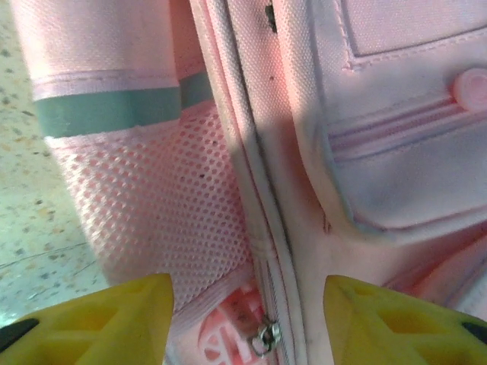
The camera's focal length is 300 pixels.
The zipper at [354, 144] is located 5.8 cm from the end effector's fingertips.
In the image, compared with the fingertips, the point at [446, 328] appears lower.
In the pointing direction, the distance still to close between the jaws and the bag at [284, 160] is 2.3 cm.
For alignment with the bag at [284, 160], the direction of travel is right.
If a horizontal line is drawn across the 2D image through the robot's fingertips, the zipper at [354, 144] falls above it.
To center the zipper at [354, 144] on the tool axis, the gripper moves 3.4 cm right and 4.0 cm up.
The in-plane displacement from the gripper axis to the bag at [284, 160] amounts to 1.2 cm right and 3.5 cm up.
